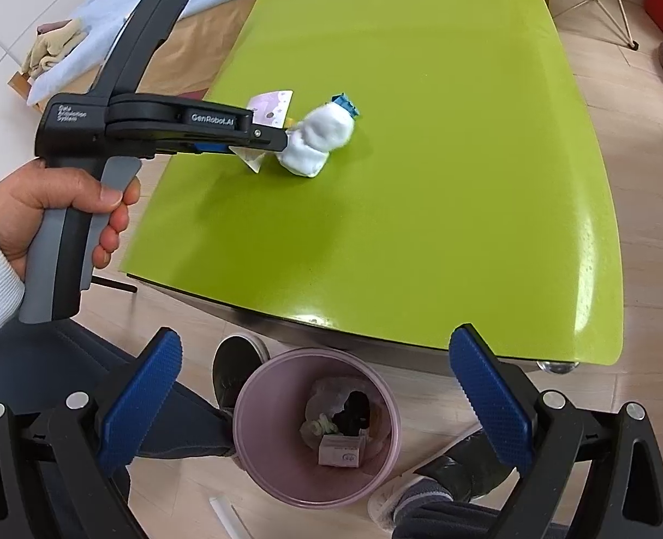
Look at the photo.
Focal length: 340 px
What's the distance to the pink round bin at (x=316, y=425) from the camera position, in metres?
The pink round bin at (x=316, y=425) sits about 0.532m away.
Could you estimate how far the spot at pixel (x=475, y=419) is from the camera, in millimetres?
Around 498mm.
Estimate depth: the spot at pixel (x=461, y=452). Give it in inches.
Close to 17.4in.
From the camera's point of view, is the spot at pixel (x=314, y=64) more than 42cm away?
no
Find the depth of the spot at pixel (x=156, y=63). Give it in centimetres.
About 71.8cm from the camera.
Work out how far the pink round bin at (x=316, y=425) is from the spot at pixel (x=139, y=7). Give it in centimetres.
It comes to 58.8cm.
